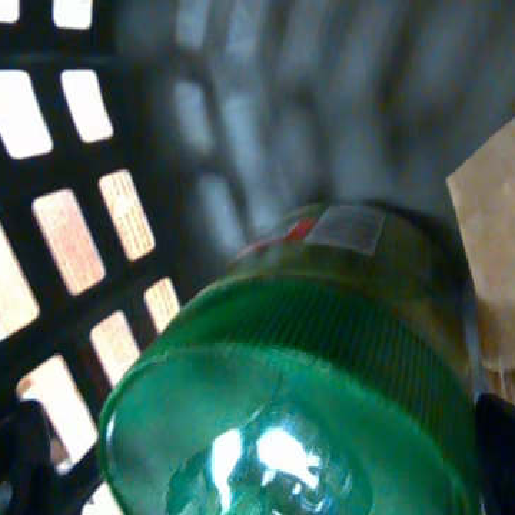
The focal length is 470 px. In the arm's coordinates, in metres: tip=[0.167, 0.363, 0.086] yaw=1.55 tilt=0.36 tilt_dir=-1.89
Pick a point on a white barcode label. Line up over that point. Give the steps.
White barcode label: pixel (348, 228)
Where the gripper would land: (257, 422)
Error right in the image ~ 0.010 m
Error up in the image ~ 0.033 m
Image right, in the arm's axes = (cos(yaw), sin(yaw)) = (cos(1.55), sin(1.55)) = (0.021, 1.000)
Image up, in the arm's axes = (-sin(yaw), cos(yaw)) = (-1.000, 0.021)
Move = error right * image right + error up * image up = 0.010 * (0.021, 1.000) + 0.033 * (-1.000, 0.021) = (-0.033, 0.011) m
Goal = tip + move = (0.167, 0.363) + (-0.033, 0.011) = (0.134, 0.374) m
Distance to move = sqrt((-0.033)**2 + 0.011**2) = 0.035 m
Lined up before the move (within 0.02 m)? 0.035 >= 0.02, so no
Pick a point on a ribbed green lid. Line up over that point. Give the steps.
Ribbed green lid: pixel (291, 409)
Where the gripper would land: (257, 422)
Error right in the image ~ 0.012 m
Error up in the image ~ 0.021 m
Image right, in the arm's axes = (cos(yaw), sin(yaw)) = (cos(1.55), sin(1.55)) = (0.021, 1.000)
Image up, in the arm's axes = (-sin(yaw), cos(yaw)) = (-1.000, 0.021)
Move = error right * image right + error up * image up = 0.012 * (0.021, 1.000) + 0.021 * (-1.000, 0.021) = (-0.021, 0.012) m
Goal = tip + move = (0.167, 0.363) + (-0.021, 0.012) = (0.146, 0.375) m
Distance to move = sqrt((-0.021)**2 + 0.012**2) = 0.024 m
Lined up before the move (within 0.02 m)? 0.024 >= 0.02, so no
